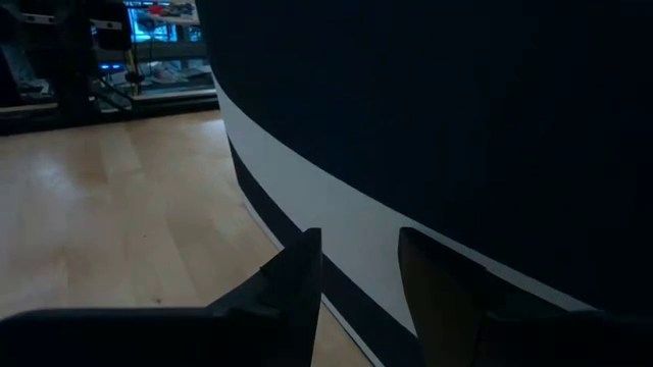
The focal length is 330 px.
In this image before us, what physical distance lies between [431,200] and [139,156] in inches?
19.81

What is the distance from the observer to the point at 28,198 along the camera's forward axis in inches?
14.84

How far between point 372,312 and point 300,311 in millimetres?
125

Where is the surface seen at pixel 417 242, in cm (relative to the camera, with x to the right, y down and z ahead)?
(2.5, 1.6, 9.2)

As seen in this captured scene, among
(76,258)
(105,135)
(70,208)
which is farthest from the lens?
(105,135)

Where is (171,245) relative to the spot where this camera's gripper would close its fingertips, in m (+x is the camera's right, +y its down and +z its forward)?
(-0.165, 0.042, 0.217)

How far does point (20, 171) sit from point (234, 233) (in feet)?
1.05

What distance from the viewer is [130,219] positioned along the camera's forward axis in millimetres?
358

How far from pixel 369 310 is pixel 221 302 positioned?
139 mm

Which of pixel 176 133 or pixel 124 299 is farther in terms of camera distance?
pixel 176 133

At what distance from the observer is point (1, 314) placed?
0.24 meters

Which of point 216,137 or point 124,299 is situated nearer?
point 124,299

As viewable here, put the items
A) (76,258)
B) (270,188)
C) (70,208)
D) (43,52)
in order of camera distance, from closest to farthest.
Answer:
(270,188), (76,258), (70,208), (43,52)

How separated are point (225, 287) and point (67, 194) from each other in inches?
10.30

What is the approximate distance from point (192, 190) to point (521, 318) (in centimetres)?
42.4

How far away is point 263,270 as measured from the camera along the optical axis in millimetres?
74

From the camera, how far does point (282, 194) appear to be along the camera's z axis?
9.01 inches

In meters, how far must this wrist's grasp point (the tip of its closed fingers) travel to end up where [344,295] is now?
0.11

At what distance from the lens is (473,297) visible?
0.06 meters

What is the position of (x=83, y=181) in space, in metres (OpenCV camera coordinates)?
(-0.312, -0.003, 0.418)

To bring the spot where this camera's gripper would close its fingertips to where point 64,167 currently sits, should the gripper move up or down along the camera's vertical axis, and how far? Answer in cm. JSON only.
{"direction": "up", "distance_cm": 4.1}

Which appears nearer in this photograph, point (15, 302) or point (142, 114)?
point (15, 302)

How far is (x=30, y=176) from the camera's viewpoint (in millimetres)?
419

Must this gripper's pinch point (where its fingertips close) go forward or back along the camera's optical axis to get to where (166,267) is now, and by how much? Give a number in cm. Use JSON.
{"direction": "forward", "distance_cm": 19.0}

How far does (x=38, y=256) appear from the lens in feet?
0.98

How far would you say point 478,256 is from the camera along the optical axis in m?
0.10

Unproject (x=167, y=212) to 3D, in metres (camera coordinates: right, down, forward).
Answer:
(-0.182, 0.032, 0.375)
